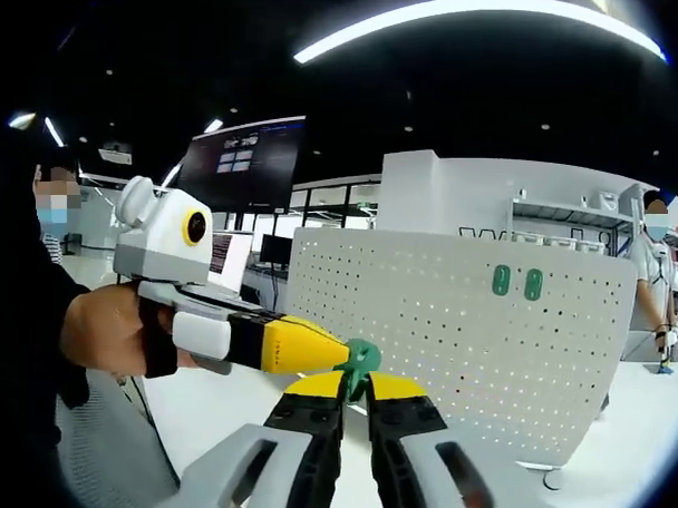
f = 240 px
In terms of depth, which comes first from the camera: point <164, 383> or point <209, 260>? Point <209, 260>.
Tell me how far into the scene point <385, 222> sits, measured from the camera. Approx. 2.981 meters.
What is the depth value of point <550, 300>? Approx. 0.224 meters.
depth from camera for point <407, 124> Approx. 2.490 meters.
Tell me the distance from the viewpoint to point <236, 130>. Approx. 0.777 meters.
What depth would a depth sensor at the camera report for point <214, 166>? Approx. 0.793 meters.
